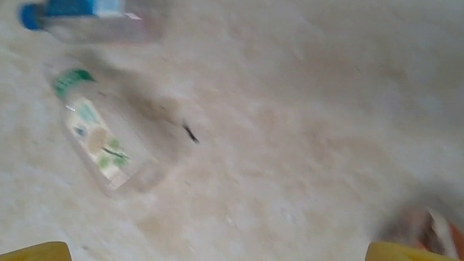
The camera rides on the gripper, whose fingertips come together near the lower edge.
[request] Relative to my fingertips, how far to the side is the blue-capped bottle @ [124, 7]? No need to be exact.
[reply] Left 87 mm.
[request] Vertically, in the tool's frame, how far is it from the tool tip's line to the blue-capped bottle @ [124, 7]? No need to be exact.
[reply] Up 43 mm.
[request] The blue-capped bottle @ [124, 7] is how far from the camera? No need to be exact.
[reply] 312 mm.
